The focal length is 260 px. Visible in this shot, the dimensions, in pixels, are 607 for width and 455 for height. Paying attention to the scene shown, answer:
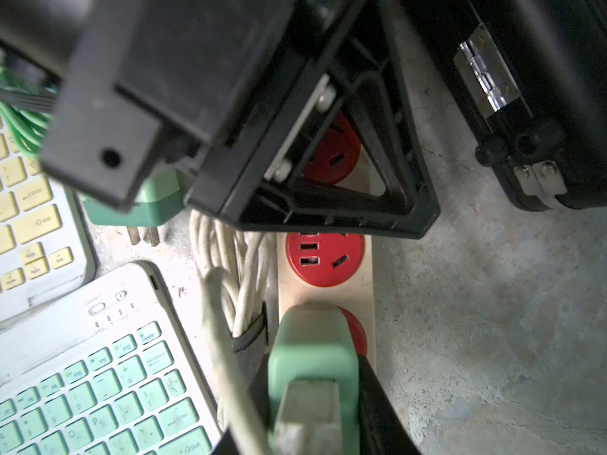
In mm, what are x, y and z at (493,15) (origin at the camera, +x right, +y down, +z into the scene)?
(76, -79, 100)

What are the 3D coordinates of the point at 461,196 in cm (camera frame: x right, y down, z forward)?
(9.3, -1.7, 14.9)

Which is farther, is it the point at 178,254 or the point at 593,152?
the point at 178,254

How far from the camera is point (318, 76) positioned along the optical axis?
0.059m

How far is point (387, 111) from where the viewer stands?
75 mm

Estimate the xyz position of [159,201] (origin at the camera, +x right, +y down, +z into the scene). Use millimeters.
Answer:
(-73, -13, 132)

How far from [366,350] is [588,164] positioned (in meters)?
0.111

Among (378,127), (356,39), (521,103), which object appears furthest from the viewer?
(521,103)

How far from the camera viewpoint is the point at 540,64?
3.66 inches

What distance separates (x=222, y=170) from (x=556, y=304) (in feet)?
0.634

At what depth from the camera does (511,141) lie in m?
0.117

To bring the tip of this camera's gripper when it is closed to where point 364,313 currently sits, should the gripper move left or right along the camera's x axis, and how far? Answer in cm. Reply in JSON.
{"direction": "right", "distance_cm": 2.7}

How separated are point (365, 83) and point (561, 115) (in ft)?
0.273

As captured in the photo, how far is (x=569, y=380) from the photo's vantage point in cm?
14.4

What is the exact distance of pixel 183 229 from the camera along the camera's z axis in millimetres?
157

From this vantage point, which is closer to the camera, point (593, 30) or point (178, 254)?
point (593, 30)

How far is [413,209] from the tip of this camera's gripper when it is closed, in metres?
0.069

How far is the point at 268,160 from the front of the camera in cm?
6.4

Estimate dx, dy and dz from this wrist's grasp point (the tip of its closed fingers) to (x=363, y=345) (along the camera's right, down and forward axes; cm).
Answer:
(2.6, 0.2, 2.5)

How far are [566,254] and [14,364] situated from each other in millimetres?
333

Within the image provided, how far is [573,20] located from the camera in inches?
3.42

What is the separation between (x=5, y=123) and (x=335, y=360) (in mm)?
213

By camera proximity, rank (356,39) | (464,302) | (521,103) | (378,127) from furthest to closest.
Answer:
(464,302) > (521,103) > (378,127) > (356,39)

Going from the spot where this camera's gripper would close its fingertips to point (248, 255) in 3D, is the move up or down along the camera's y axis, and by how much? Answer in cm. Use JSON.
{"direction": "up", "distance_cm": 3.7}

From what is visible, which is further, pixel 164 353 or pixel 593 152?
pixel 164 353

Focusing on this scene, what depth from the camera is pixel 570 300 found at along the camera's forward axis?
0.475 ft

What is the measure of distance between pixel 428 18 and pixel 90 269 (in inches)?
9.19
